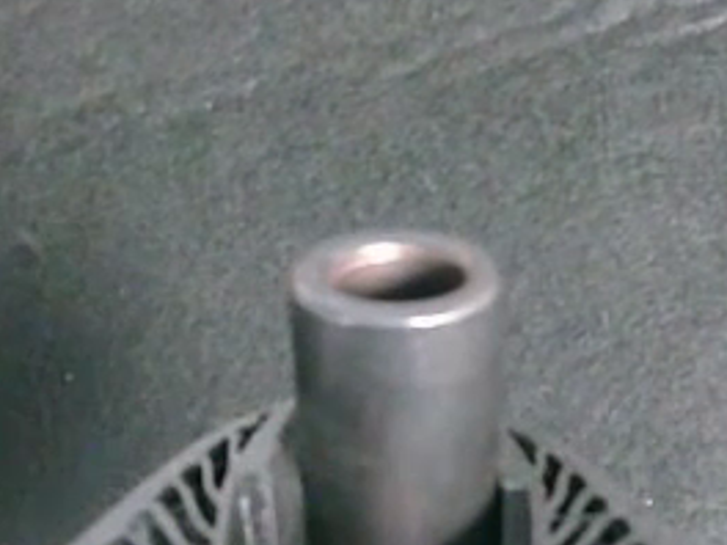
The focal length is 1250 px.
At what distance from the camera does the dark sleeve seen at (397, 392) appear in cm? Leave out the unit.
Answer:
11.4
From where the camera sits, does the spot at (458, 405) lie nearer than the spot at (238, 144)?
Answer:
Yes.
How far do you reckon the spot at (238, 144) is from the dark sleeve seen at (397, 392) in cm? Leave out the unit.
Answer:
15.5
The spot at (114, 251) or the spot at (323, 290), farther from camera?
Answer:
spot at (114, 251)
